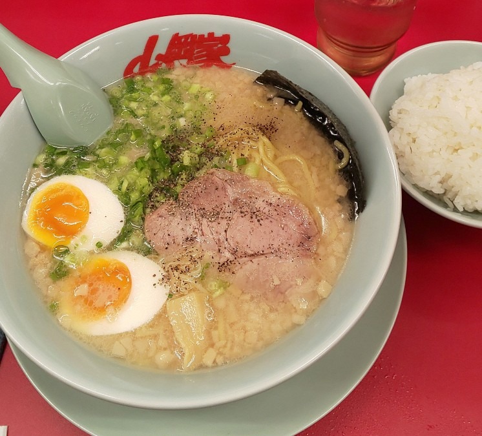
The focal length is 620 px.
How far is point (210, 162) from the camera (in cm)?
33.2
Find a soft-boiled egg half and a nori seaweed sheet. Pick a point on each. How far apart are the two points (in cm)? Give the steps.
Soft-boiled egg half: at (112, 293), depth ≈ 29.5 cm
Nori seaweed sheet: at (325, 129), depth ≈ 32.6 cm
Offset across the image ≈ 13.5 cm
Depth offset = 32.6 - 29.5 = 3.1 cm
Distance = √(offset across the image² + depth offset²) = √(13.5² + 3.1²) = 13.9 cm
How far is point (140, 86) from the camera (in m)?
0.357
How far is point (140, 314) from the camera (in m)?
0.294
